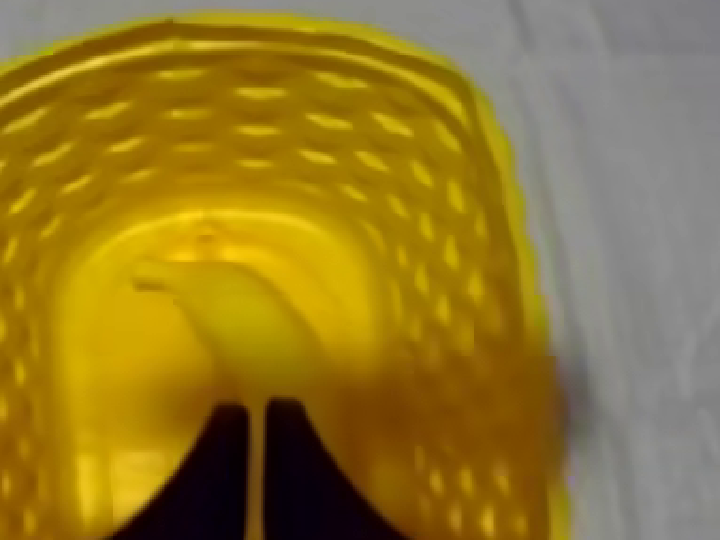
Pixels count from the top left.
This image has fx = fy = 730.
Pick the farther one: point (307, 358) or point (422, 128). Reply in plain English.

Of point (307, 358) and point (422, 128), the more distant from the viewpoint is point (307, 358).

Pick the farther one: point (141, 190) or point (0, 10). Reply in plain English.

Of point (141, 190) and point (0, 10), the more distant from the viewpoint is point (0, 10).

Pick the farther one: point (264, 206) or point (371, 132). Reply in plain English.

Of point (264, 206) and point (371, 132), the more distant from the viewpoint is point (264, 206).

What's the range from the camera to point (420, 307) (mm)? Reply in plain English.

The depth of point (420, 307) is 258 millimeters.

How distant is point (371, 132) from point (0, 10) (mm)? Reply in plain English.

The straight-line distance between point (0, 10) and point (371, 132) is 218 millimeters.

Estimate the real-world distance between point (307, 358) and point (264, 206). In mm, please. Reply in plain English.

Taking depth into account, point (307, 358) and point (264, 206) are 64 millimeters apart.

Let me check the distance from point (422, 128) to point (141, 190). In mm, please. Reply in plain English.

Point (422, 128) and point (141, 190) sit about 115 millimeters from each other.

